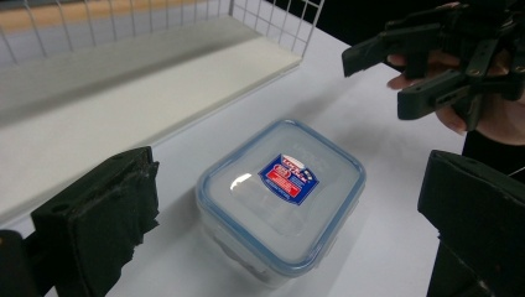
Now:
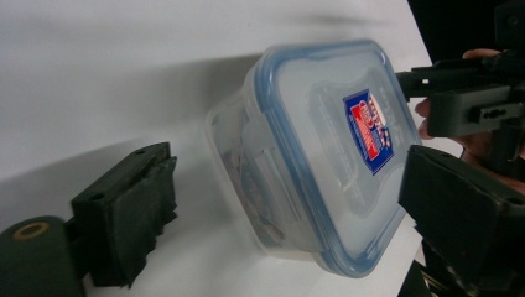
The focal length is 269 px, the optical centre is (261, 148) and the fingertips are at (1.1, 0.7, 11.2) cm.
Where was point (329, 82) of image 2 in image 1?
[246, 169]
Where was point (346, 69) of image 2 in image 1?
[258, 154]
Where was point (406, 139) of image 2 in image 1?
[334, 163]
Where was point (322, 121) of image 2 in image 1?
[245, 195]
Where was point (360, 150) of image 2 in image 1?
[281, 195]
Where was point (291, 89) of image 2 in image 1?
[220, 190]
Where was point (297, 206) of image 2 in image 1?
[240, 245]
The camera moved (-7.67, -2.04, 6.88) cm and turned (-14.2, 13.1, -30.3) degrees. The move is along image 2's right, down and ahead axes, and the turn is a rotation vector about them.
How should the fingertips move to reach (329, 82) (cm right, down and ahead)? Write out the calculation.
Same point in image 1: (246, 169)
Lens distortion: small
With the camera's turn undone = (246, 169) rotated by (14.2, -13.1, 30.3) degrees = (193, 76)
Disparity in x = 193 − 329 = -136 px
Pixels from centre = 193 − 261 = -68 px
Depth = (focal length × move right − pixels from centre × move ahead) / disparity = (269 × (-7.67) − (-68) × 6.88) / (-136) = (-2063.23 − (-467.84)) / (-136) = -1595.39 / (-136) = 11.7 cm
Right of the camera = (x − centre x) × depth / focal length = (329 − 261) × 11.7 / 269 = 3.0 cm
Down from the camera = (y − centre y) × depth / focal length = (82 − 148) × 11.7 / 269 = -2.9 cm
Offset = (right, down, depth) − fingertips = (3.0, -2.9, 11.7) − (1.1, 0.7, 11.2) = (1.9, -3.6, 0.5) cm
If I closed now, would that point be between the fingertips? no
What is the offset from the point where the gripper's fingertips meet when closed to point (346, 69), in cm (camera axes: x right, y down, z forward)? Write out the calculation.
Same point in image 1: (258, 154)
Lens distortion: small
With the camera's turn undone = (258, 154) rotated by (14.2, -13.1, 30.3) degrees = (212, 69)
Disparity in x = 212 − 346 = -134 px
Pixels from centre = 212 − 261 = -49 px
Depth = (focal length × move right − pixels from centre × move ahead) / disparity = (269 × (-7.67) − (-49) × 6.88) / (-134) = (-2063.23 − (-337.12)) / (-134) = -1726.11 / (-134) = 12.9 cm
Right of the camera = (x − centre x) × depth / focal length = (346 − 261) × 12.9 / 269 = 4.1 cm
Down from the camera = (y − centre y) × depth / focal length = (69 − 148) × 12.9 / 269 = -3.8 cm
Offset = (right, down, depth) − fingertips = (4.1, -3.8, 12.9) − (1.1, 0.7, 11.2) = (3.0, -4.5, 1.7) cm
If I closed now, would that point be between the fingertips? no
